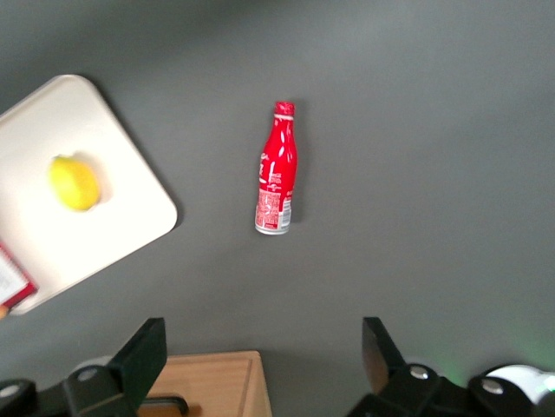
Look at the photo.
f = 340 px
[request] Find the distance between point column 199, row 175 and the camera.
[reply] Roughly 50.3 centimetres.
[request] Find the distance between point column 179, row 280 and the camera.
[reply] Roughly 56.1 centimetres.
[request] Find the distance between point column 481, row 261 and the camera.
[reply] Roughly 54.5 centimetres.
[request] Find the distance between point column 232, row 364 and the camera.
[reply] Roughly 59.0 centimetres.
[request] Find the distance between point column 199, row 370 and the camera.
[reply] Roughly 58.5 centimetres.
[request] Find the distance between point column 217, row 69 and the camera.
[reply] Roughly 45.6 centimetres.
